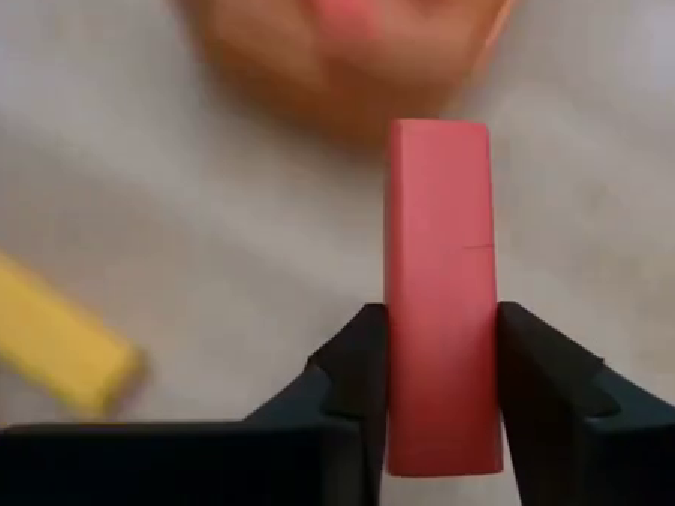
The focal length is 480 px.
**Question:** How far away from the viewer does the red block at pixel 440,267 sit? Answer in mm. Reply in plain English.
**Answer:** The image puts the red block at pixel 440,267 at a depth of 96 mm.

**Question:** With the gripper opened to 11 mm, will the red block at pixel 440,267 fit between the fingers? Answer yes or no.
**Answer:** No.

